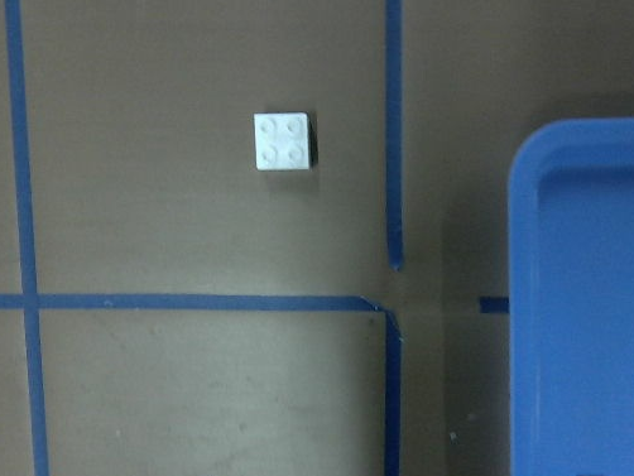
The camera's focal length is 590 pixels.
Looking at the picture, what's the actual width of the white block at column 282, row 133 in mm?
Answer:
About 32 millimetres.
